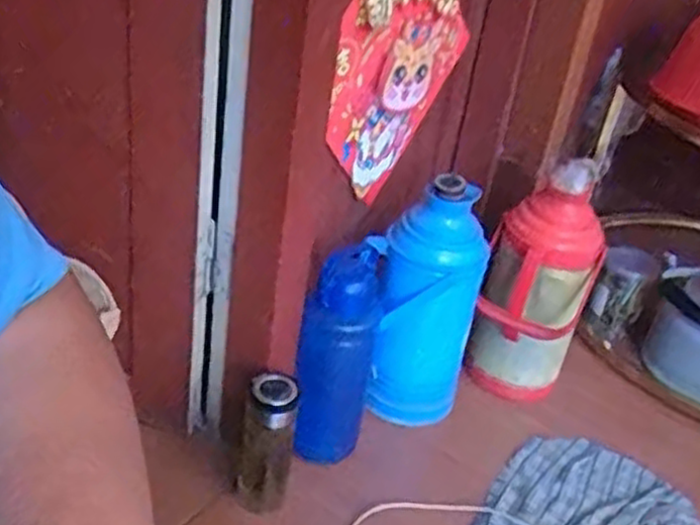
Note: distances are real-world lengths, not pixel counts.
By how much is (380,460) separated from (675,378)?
52.1cm

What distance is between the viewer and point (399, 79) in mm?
1044

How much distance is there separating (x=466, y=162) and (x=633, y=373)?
1.527ft

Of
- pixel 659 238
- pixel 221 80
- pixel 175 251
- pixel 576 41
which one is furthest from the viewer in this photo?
pixel 659 238

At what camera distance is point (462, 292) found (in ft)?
3.66

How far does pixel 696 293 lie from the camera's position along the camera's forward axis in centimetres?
130.3

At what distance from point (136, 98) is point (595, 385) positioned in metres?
0.85

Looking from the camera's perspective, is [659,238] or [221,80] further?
[659,238]

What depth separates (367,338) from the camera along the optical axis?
39.87 inches

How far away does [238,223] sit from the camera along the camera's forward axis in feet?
3.06

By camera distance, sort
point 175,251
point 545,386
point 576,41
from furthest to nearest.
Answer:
point 545,386, point 576,41, point 175,251

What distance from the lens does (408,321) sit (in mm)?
1079

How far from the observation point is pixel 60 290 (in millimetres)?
365

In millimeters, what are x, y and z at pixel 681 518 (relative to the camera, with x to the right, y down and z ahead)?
(455, 352, 1067)

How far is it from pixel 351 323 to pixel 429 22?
0.40 metres

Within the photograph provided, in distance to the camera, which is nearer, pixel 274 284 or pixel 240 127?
pixel 240 127

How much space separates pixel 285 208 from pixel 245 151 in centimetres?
7.9

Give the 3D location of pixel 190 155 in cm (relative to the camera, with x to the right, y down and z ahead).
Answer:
(-18.0, -12.0, 88.0)

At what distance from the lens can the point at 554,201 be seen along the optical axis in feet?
3.75

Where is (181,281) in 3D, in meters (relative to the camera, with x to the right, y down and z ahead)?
(-0.210, 0.023, 0.967)

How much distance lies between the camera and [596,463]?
3.773 ft

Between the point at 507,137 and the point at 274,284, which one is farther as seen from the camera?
the point at 507,137

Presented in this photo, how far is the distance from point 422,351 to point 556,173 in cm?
32.9
